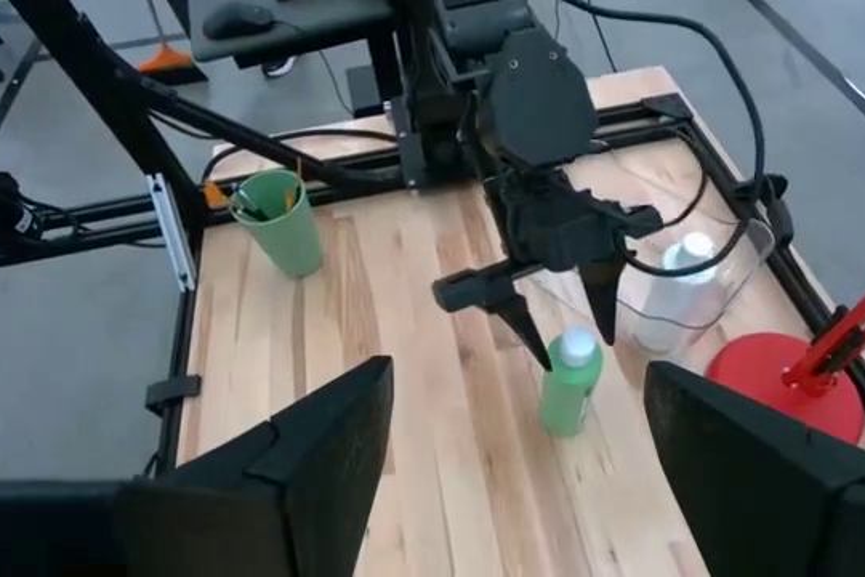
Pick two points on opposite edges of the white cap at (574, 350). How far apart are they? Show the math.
Real size ≈ 3.3 cm
Opposite edges: (567, 365), (585, 329)
Size in the image = √((585 - 567)² + (365 - 329)²) = 40 px
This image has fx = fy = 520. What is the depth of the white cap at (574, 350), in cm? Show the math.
Depth = focal length · real size / size in the image = 520 · 3.3 / 40 = 42.9 cm
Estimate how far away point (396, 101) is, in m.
0.828
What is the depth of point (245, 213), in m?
0.604
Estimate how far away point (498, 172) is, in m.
0.370
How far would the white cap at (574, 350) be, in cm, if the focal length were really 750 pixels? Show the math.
Depth = focal length · real size / size in the image = 750 · 3.3 / 40 = 61.9 cm
